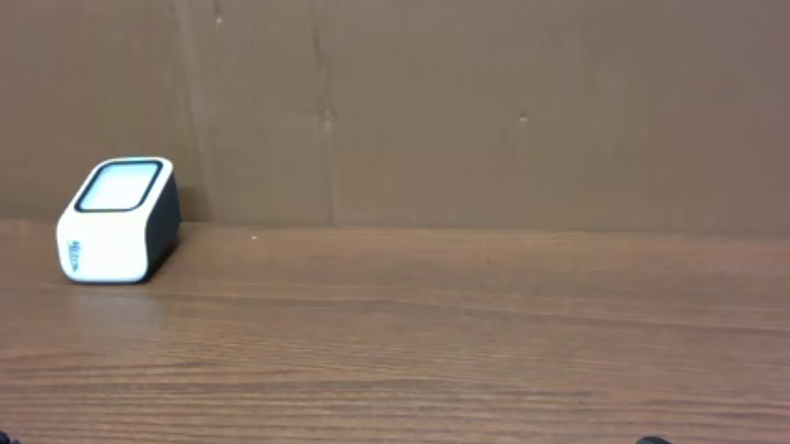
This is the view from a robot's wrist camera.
Side to side, the width of the white barcode scanner is about 11.1 cm.
